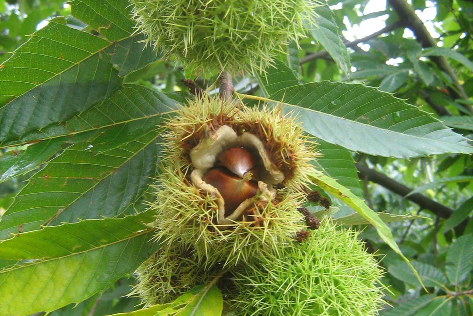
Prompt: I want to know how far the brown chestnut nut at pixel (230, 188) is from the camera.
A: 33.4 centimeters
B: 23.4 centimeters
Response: B

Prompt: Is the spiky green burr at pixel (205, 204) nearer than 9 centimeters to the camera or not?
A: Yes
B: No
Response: B

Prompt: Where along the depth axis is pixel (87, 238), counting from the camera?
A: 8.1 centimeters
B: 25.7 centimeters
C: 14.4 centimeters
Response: B

